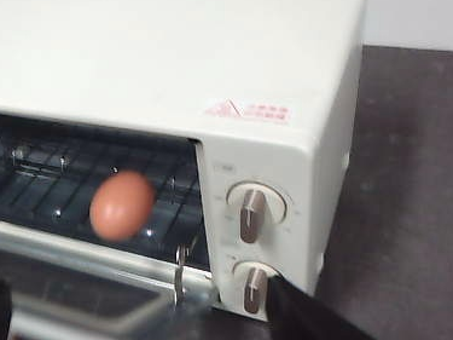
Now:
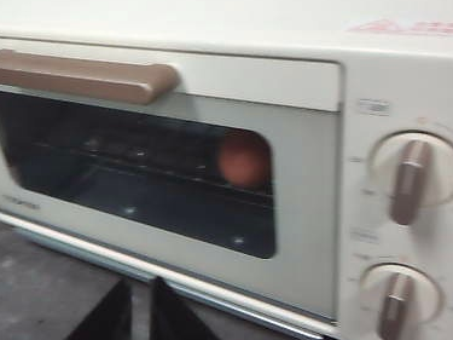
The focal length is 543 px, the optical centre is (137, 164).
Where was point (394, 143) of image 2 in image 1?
[240, 189]
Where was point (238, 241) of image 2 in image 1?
[146, 244]
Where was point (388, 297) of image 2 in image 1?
[247, 284]
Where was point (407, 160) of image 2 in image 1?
[247, 205]
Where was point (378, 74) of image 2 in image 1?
[224, 148]
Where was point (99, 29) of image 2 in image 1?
[19, 100]
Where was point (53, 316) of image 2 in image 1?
hidden
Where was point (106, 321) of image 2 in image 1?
on the gripper
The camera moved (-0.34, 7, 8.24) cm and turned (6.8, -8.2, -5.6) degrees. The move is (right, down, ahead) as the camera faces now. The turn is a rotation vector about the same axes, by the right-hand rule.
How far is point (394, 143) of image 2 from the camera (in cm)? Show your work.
In image 1: (240, 189)
Lens distortion: small
Corrected for the turn = (240, 189) rotated by (-6.8, 8.2, 5.6) degrees = (319, 271)
Parallax in y = 271 − 143 = 128 px
Pixels from centre = 271 − 164 = 107 px
Depth = (focal length × move down − pixels from centre × move ahead) ÷ parallax = (543 × 7 − 107 × 8.24) ÷ 128 = (3801 − 881.68) ÷ 128 = 2919.32 ÷ 128 = 22.8 cm
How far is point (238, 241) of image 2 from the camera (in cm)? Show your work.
In image 1: (146, 244)
Lens distortion: small
Corrected for the turn = (146, 244) rotated by (-6.8, 8.2, 5.6) degrees = (214, 317)
Parallax in y = 317 − 241 = 76 px
Pixels from centre = 317 − 164 = 153 px
Depth = (focal length × move down − pixels from centre × move ahead) ÷ parallax = (543 × 7 − 153 × 8.24) ÷ 76 = (3801 − 1260.72) ÷ 76 = 2540.28 ÷ 76 = 33.4 cm
